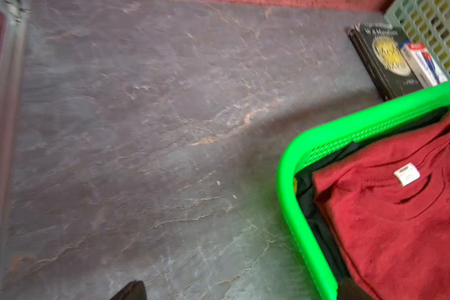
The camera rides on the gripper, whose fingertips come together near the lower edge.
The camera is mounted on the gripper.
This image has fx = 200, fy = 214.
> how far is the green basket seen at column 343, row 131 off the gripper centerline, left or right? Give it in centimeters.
I'd say 12.5 cm to the right.
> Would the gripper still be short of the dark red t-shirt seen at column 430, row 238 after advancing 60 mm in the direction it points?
Yes.
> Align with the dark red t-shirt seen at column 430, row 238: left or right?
right
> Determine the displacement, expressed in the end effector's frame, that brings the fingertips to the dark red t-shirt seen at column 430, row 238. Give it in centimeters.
Move the gripper 24.9 cm to the right, 9.7 cm down and 13.4 cm forward.
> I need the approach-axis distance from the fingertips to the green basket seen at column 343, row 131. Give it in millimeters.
Still 174 mm.
